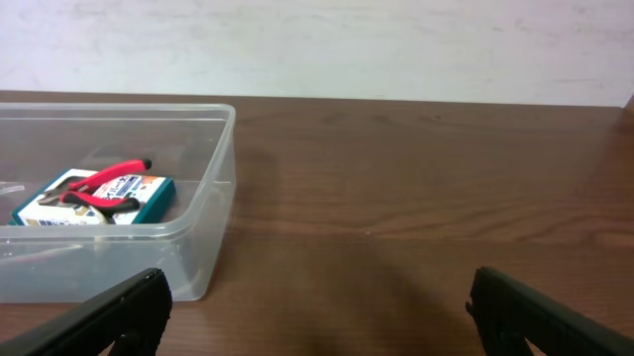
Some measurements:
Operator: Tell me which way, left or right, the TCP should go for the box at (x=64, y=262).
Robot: Left.
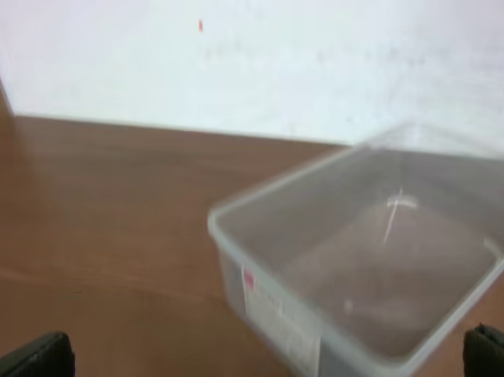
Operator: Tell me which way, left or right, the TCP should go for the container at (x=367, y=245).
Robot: Right.
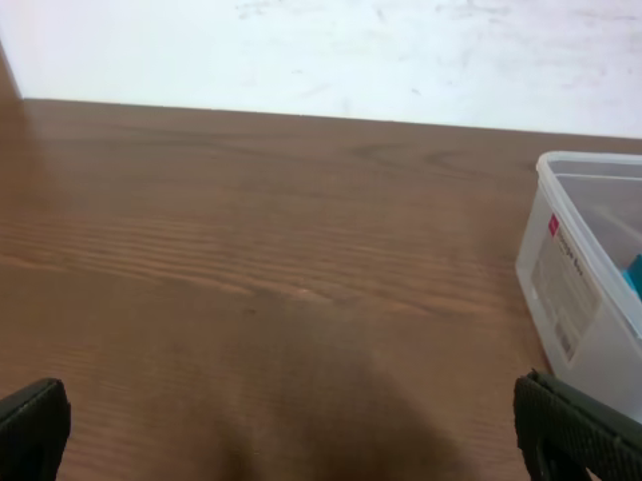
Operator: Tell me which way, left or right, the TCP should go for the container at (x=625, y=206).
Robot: Right.
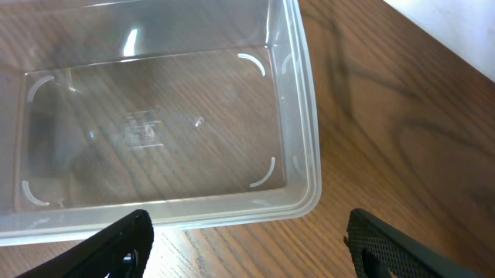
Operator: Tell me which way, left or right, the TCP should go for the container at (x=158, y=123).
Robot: Left.
